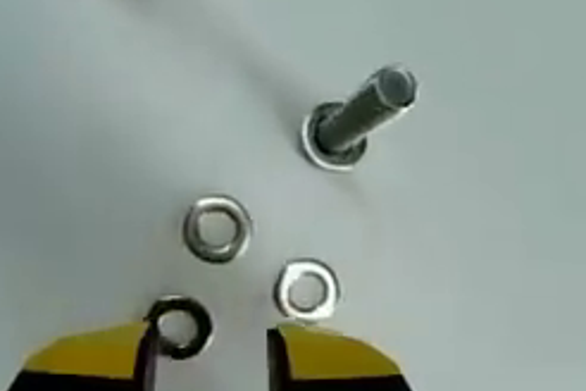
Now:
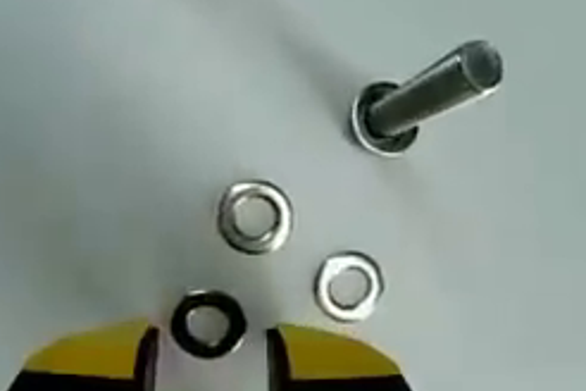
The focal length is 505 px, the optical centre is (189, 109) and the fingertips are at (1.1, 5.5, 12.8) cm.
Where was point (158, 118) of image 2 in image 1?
[127, 141]
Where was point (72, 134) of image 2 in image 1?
[50, 157]
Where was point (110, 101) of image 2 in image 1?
[83, 126]
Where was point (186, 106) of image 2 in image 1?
[153, 129]
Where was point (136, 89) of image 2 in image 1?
[107, 115]
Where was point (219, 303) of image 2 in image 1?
[188, 308]
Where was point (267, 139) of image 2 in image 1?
[229, 157]
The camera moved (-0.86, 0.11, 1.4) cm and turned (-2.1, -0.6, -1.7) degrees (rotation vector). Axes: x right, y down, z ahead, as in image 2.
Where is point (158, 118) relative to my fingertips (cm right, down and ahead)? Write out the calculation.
Same point in image 1: (127, 141)
Lens distortion: small
Without the rotation = (127, 141) rotated by (2.1, 0.6, 1.7) degrees = (132, 121)
Shift in x = 132 - 158 = -26 px
Pixels from centre = 132 - 189 = -57 px
Depth = (focal length * move right - pixels from centre * move ahead) / shift = (505 * (-0.86) - (-57) * 1.4) / (-26) = (-434.3 - (-79.8)) / (-26) = -354.5 / (-26) = 13.6 cm
Right of the camera = (x - centre x) * depth / focal length = (158 - 189) * 13.6 / 505 = -0.8 cm
Down from the camera = (y - centre y) * depth / focal length = (118 - 109) * 13.6 / 505 = 0.2 cm
From the fingertips = (right, down, depth) - fingertips = (-0.8, 0.2, 13.6) - (1.1, 5.5, 12.8) = (-1.9, -5.3, 0.8) cm
Between the fingers? no
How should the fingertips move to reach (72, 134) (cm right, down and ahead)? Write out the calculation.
Same point in image 1: (50, 157)
Lens distortion: too large to triangulate
Estimated depth: about 13.5 cm
Right of the camera = (x - centre x) * depth / focal length = (72 - 189) * 13.5 / 505 = -3.1 cm
Down from the camera = (y - centre y) * depth / focal length = (134 - 109) * 13.5 / 505 = 0.7 cm
From the fingertips = (right, down, depth) - fingertips = (-3.1, 0.7, 13.5) - (1.1, 5.5, 12.8) = (-4.2, -4.8, 0.7) cm
Between the fingers? no
